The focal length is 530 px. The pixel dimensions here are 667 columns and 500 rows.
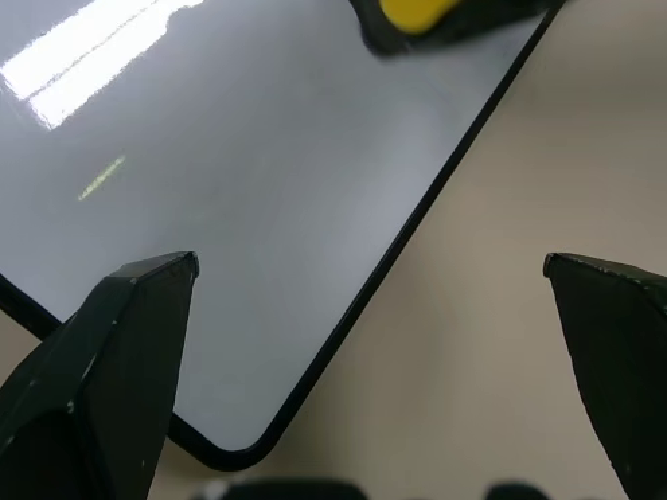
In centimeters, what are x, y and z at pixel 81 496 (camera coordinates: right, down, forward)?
(-3.0, 3.0, 6.4)

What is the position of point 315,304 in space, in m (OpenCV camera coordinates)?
(-0.005, 0.015, 0.150)

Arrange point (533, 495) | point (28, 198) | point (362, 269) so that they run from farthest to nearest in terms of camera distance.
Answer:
1. point (362, 269)
2. point (28, 198)
3. point (533, 495)

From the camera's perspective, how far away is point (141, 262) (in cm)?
9.3

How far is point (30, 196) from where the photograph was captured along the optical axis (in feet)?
0.370

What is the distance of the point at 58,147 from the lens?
0.384 ft

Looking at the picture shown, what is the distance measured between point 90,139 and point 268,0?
0.222ft

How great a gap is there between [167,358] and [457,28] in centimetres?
12.3

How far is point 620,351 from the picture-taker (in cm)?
8.0

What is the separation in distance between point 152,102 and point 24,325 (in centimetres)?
5.9

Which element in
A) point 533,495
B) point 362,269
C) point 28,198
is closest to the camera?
point 533,495

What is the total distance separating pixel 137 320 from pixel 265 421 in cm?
7.3

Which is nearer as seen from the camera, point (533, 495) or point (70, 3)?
point (533, 495)

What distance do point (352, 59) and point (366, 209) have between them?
4.8 cm

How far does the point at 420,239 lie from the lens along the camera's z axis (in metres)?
0.168

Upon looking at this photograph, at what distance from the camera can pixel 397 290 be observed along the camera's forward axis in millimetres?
165

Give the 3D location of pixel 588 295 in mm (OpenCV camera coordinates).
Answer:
(43, 8, 90)

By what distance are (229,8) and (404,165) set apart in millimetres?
72

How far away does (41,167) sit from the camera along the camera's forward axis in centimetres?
11.5

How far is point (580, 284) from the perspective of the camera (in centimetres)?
9.3

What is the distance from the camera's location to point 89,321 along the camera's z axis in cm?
6.8

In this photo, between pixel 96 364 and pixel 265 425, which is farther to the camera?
pixel 265 425
